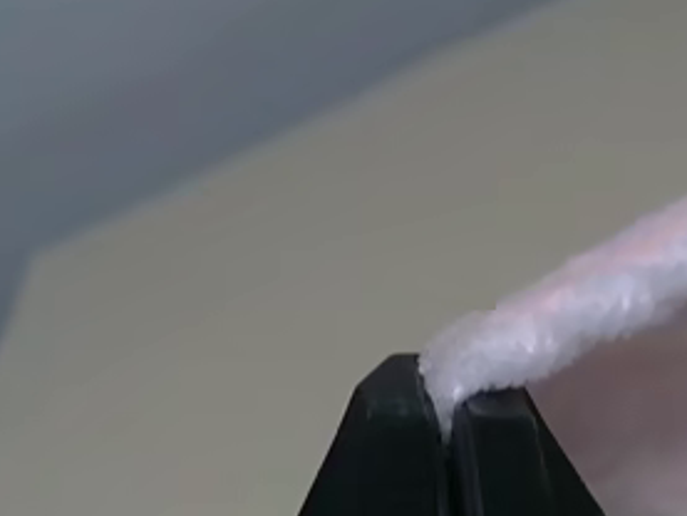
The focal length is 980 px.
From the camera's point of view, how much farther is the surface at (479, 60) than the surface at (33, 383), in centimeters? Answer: ~16.7 centimeters.
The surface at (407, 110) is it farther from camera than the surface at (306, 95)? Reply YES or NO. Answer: NO.
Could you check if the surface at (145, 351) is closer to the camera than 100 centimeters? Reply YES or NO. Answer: YES.
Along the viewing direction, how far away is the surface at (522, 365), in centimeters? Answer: ~10.4 centimeters.
